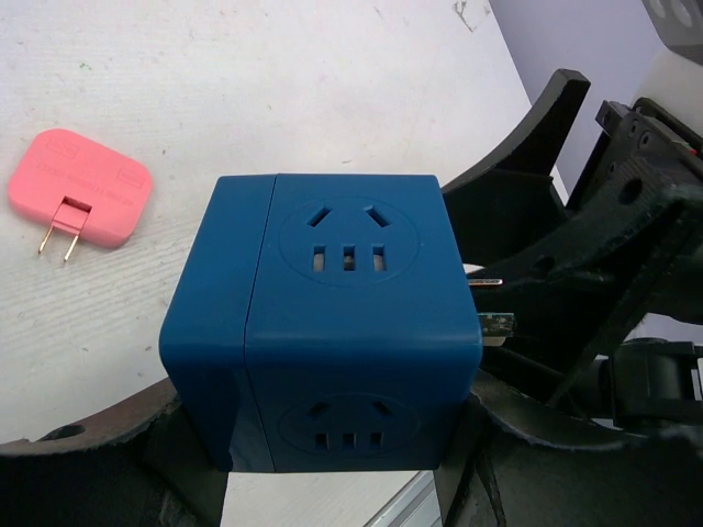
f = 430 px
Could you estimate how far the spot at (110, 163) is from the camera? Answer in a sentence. The distance from the camera to the spot at (110, 163) is 0.257m.
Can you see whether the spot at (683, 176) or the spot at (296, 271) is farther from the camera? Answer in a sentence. Of the spot at (683, 176) and the spot at (296, 271), the one farther from the camera is the spot at (683, 176).
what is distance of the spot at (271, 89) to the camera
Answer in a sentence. From the lens, the spot at (271, 89) is about 0.361m away.
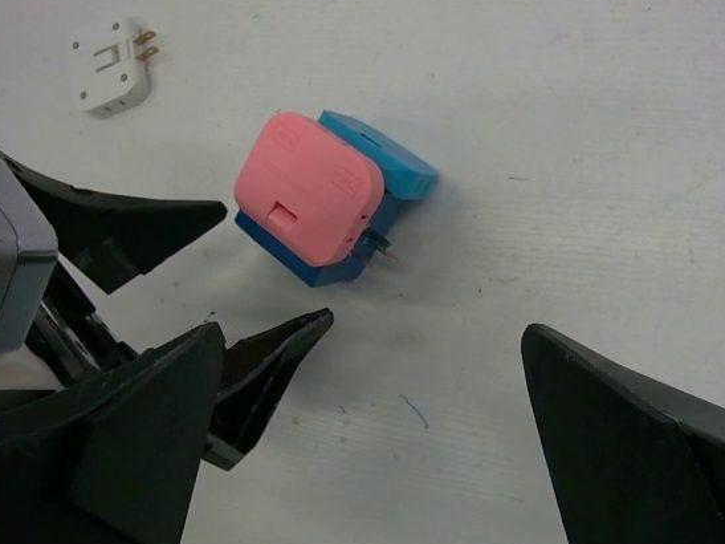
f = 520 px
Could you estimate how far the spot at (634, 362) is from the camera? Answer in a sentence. The distance from the camera to the spot at (634, 362) is 0.265m.
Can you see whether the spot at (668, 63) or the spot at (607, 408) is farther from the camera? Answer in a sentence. Of the spot at (668, 63) and the spot at (607, 408), the one farther from the camera is the spot at (668, 63).
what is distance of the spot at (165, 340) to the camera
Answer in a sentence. From the lens, the spot at (165, 340) is about 0.353m away.
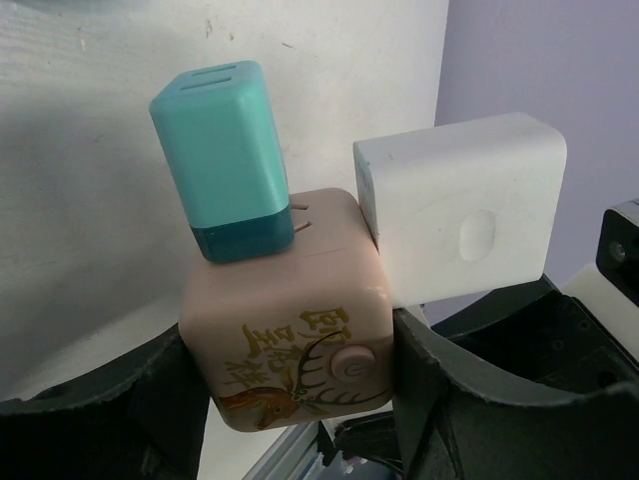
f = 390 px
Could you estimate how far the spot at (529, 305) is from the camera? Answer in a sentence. The distance from the camera to the spot at (529, 305) is 0.191m.
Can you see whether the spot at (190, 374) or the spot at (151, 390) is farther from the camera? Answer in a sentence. Of the spot at (190, 374) and the spot at (151, 390), the one farther from the camera is the spot at (190, 374).
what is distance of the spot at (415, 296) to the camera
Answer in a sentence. From the lens, the spot at (415, 296) is about 0.124m away.
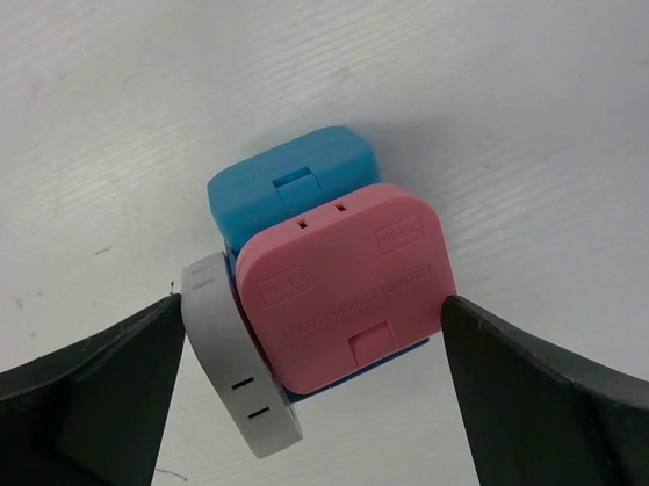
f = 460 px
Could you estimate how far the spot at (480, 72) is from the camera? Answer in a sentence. The distance from the camera to the spot at (480, 72) is 0.196m.
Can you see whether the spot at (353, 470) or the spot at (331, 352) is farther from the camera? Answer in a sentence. Of the spot at (353, 470) and the spot at (331, 352), the one farther from the camera is the spot at (353, 470).
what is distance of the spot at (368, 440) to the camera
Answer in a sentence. From the lens, the spot at (368, 440) is about 0.253m away.
